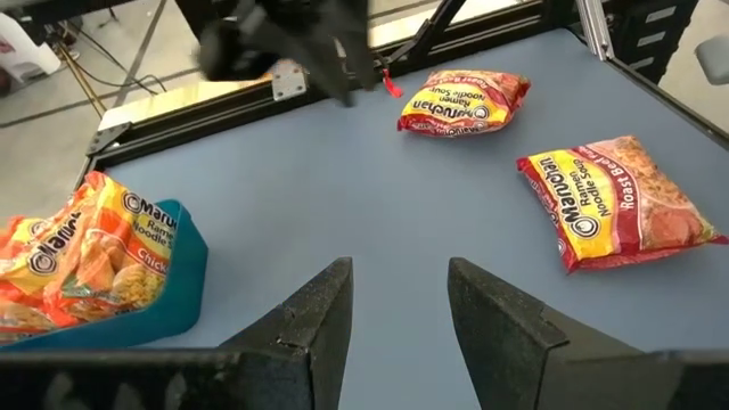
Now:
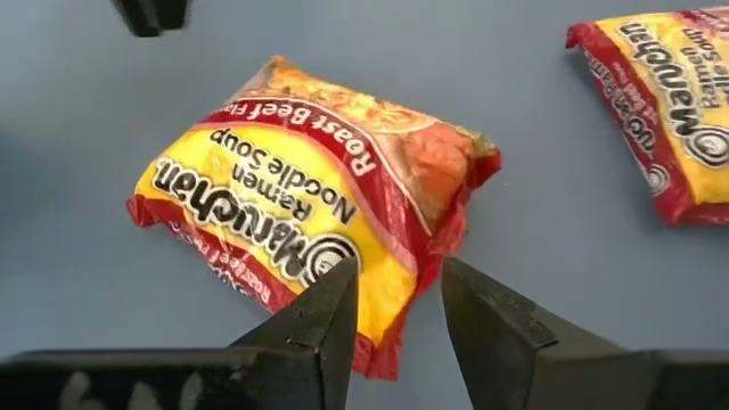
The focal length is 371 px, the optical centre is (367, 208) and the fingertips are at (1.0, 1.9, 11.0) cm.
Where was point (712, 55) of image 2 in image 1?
[585, 175]
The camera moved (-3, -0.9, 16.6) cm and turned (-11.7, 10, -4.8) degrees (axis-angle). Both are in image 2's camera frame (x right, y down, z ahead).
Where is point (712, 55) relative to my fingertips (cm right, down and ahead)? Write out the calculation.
Same point in image 1: (585, 175)
Lens distortion: small
With the camera's turn undone = (585, 175) rotated by (11.7, -10, 4.8) degrees = (516, 117)
Shift in x = 516 − 712 = -196 px
Pixels from centre = 516 − 367 = 149 px
Depth = (focal length × move right − pixels from centre × move ahead) / shift = (371 × (-3) − 149 × 16.6) / (-196) = (-1113 − 2473.4) / (-196) = -3586.4 / (-196) = 18.3 cm
Right of the camera ≈ 17.2 cm
Down from the camera ≈ -7.7 cm
Offset = (right, down, depth) − fingertips = (17.2, -7.7, 18.3) − (1.0, 1.9, 11.0) = (16.2, -9.6, 7.3) cm
Between the fingers? no
